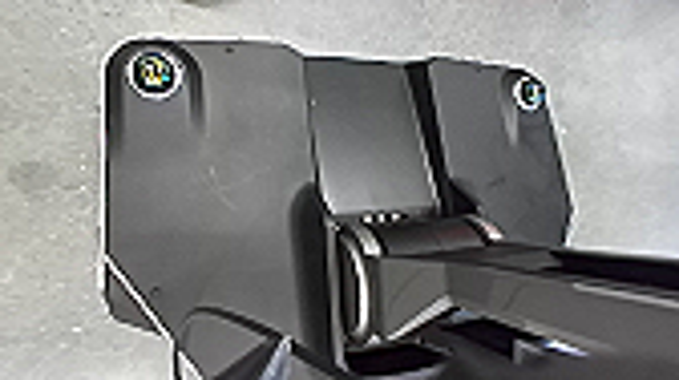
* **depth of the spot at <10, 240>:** 59.5 cm
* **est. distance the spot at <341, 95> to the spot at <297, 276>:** 27.3 cm
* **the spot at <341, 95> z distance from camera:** 53.7 cm
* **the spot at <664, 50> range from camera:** 123.5 cm
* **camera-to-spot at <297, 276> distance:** 41.1 cm
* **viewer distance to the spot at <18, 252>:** 59.8 cm
